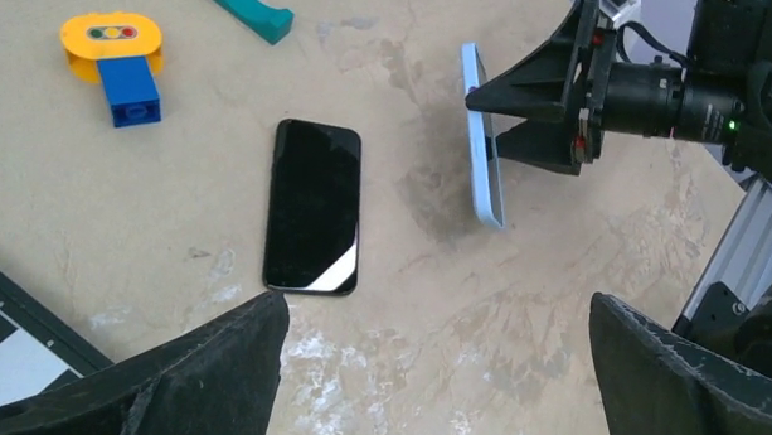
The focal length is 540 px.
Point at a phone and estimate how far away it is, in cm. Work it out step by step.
Pixel: (315, 183)
Edge pixels: (270, 203), (357, 211)
Span in the image = sqrt((357 - 270)^2 + (211 - 203)^2) = 87 px
Actual span ≈ 6.8 cm
Depth = focal length * actual span / span in the image = 540 * 6.8 / 87 = 42.2 cm
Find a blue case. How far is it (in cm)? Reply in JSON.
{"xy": [486, 179], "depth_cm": 41.9}
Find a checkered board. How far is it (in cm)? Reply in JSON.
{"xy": [4, 353], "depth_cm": 30.3}
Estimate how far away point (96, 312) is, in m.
0.35
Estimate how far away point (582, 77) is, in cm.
40.9
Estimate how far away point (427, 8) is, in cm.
58.0
